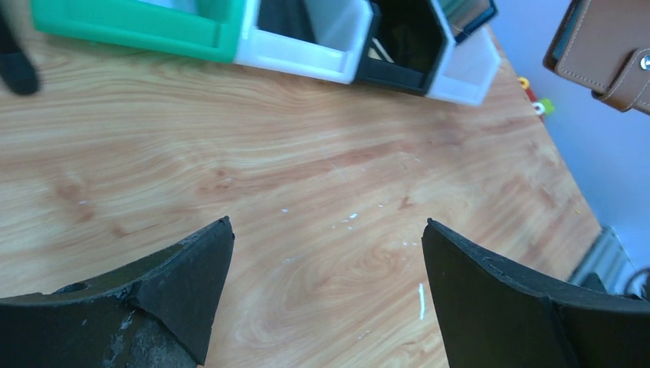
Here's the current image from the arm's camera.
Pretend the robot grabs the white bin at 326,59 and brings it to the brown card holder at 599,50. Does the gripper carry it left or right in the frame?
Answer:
right
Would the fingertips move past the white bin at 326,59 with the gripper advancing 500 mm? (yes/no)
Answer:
yes
